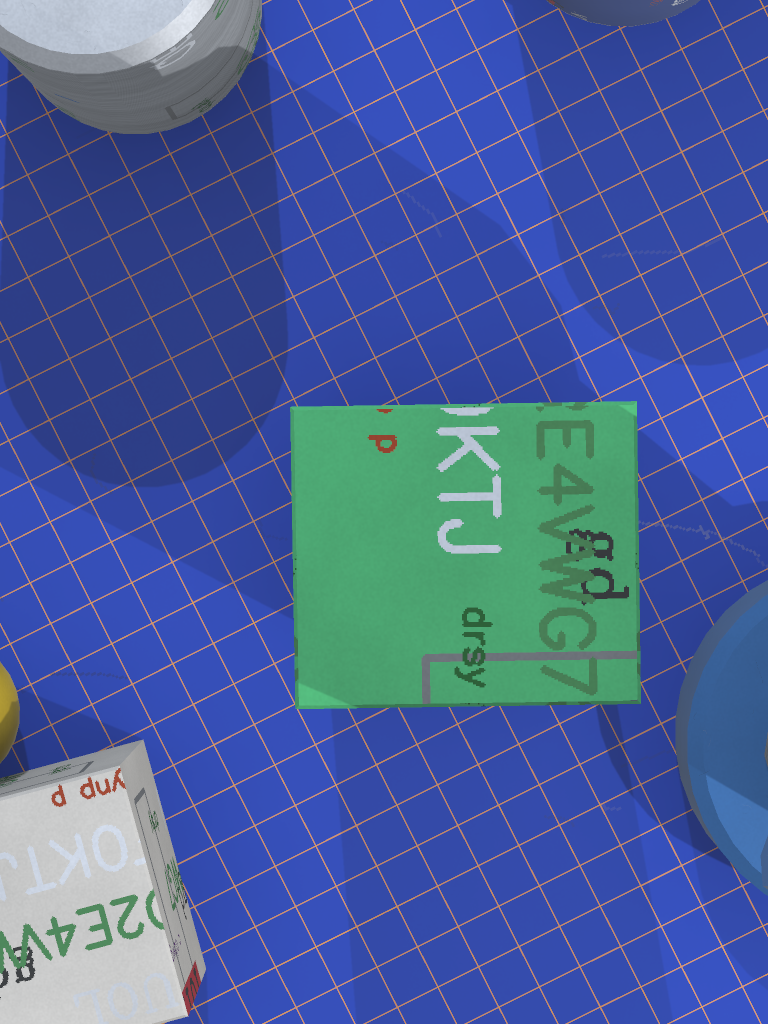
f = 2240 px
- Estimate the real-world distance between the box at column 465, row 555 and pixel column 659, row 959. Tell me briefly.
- My estimate is 24.0 centimetres.
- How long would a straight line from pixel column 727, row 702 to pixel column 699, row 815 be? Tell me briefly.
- roughly 3.5 centimetres
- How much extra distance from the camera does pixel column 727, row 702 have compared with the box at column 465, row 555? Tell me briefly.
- Around 15.9 centimetres, I think.
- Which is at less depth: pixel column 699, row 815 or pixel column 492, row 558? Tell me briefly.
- That's pixel column 492, row 558.
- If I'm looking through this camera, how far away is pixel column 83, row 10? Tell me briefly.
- Close to 54.5 centimetres.
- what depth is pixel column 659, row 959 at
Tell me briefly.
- It's about 66.0 centimetres away.
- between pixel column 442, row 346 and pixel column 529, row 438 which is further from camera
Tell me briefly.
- Pixel column 442, row 346 is farther.
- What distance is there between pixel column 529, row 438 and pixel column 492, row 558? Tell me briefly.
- Around 2.6 centimetres, point to point.
